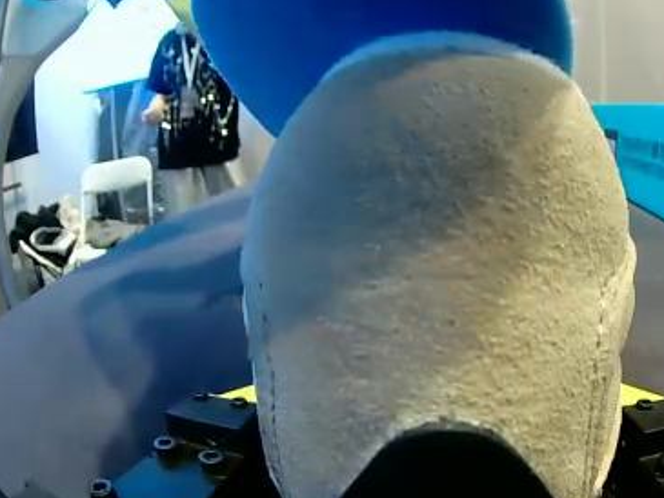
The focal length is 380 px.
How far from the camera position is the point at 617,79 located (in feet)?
4.227

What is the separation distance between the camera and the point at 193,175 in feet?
5.156

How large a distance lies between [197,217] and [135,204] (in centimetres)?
175.5

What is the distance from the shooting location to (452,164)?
0.184ft

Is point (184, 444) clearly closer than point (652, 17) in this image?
Yes

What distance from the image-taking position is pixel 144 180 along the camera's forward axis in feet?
6.042

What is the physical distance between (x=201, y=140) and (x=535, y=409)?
5.459 feet

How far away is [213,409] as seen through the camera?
0.088m

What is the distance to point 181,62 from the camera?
4.563 feet

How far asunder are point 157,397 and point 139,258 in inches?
9.06

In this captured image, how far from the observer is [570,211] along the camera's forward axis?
0.053m

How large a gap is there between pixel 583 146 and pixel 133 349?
23.8 cm

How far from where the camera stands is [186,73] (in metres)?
1.405

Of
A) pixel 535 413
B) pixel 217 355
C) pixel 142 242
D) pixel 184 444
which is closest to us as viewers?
pixel 535 413

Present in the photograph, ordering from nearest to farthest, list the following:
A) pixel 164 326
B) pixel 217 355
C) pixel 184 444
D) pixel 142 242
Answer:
pixel 184 444 < pixel 217 355 < pixel 164 326 < pixel 142 242

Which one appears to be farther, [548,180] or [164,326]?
[164,326]

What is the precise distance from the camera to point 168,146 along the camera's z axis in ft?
4.936

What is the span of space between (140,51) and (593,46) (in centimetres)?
230.9

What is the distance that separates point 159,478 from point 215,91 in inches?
65.24

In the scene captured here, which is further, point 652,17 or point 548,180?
point 652,17

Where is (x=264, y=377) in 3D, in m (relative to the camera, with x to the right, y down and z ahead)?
(-0.014, 0.023, 0.068)

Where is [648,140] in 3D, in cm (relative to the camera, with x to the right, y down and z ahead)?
(38.0, -13.7, 33.8)

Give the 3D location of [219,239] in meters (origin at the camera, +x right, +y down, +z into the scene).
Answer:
(-0.122, -0.010, 0.397)
